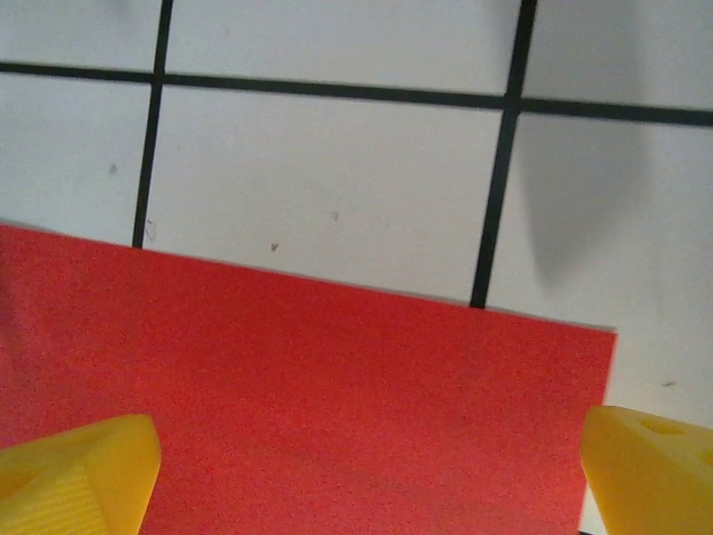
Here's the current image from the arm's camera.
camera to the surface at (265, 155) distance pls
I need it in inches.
4.8 inches
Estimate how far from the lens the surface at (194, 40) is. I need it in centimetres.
12.5 centimetres
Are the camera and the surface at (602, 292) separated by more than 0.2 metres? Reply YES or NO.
NO
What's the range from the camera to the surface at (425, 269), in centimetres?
11.1 centimetres
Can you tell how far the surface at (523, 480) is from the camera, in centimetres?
10.7 centimetres
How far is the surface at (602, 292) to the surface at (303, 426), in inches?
3.3 inches
